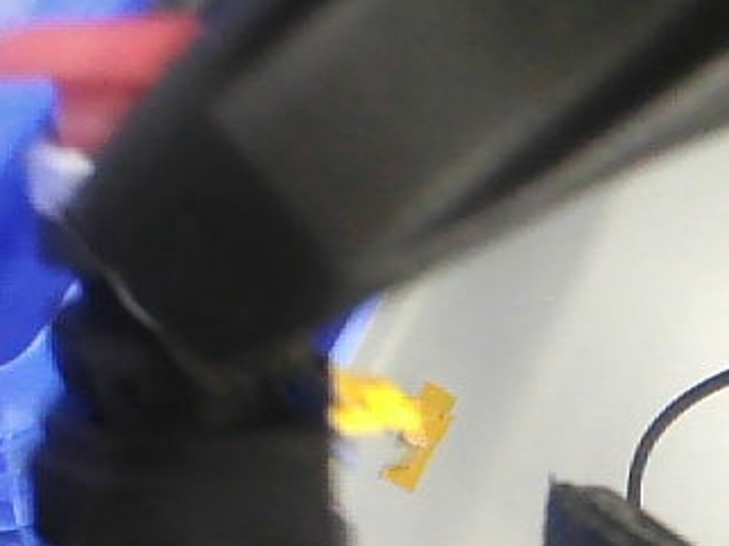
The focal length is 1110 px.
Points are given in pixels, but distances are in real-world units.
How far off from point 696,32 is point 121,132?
0.170ft

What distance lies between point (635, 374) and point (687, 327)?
0.343 ft

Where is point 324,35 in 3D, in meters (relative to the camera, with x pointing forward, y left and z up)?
(0.098, 0.004, 0.021)

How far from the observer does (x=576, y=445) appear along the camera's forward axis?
1.40 meters

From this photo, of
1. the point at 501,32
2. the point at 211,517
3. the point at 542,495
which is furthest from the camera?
the point at 542,495

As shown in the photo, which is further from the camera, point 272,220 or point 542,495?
point 542,495

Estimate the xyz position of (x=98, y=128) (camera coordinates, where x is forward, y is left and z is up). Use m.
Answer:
(0.109, 0.026, 0.014)

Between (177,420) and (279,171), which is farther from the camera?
(177,420)

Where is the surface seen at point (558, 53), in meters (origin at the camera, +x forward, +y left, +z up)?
(0.100, -0.017, 0.019)

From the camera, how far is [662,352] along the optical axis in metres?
1.48

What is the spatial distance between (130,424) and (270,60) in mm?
47

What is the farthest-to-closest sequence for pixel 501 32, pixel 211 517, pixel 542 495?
pixel 542 495 → pixel 211 517 → pixel 501 32

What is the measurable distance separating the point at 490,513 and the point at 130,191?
1.28 metres

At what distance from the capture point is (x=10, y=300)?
16.20 inches

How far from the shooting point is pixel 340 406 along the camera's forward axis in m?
0.12

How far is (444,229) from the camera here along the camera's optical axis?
10.5cm

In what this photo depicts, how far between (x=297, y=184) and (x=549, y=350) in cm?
138.3

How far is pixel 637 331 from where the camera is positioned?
1.49 m

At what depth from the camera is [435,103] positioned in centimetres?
10.1

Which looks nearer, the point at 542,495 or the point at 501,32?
the point at 501,32

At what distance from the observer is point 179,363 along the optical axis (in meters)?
0.12

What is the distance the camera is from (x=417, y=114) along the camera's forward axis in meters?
0.10
